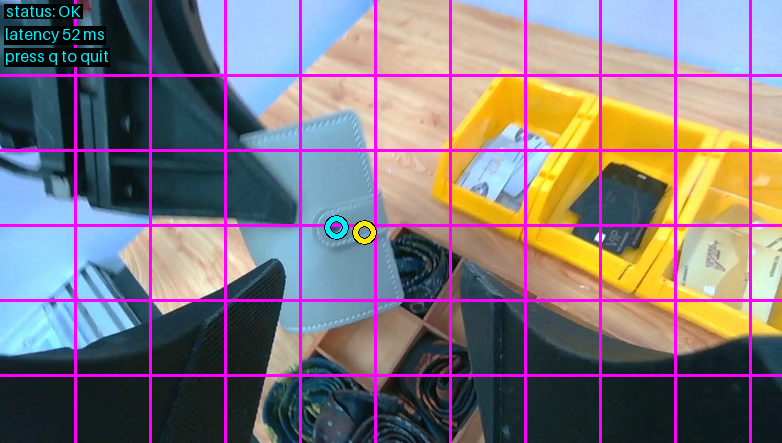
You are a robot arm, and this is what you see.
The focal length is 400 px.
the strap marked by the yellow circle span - 4 centimetres
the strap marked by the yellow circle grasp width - 2 centimetres
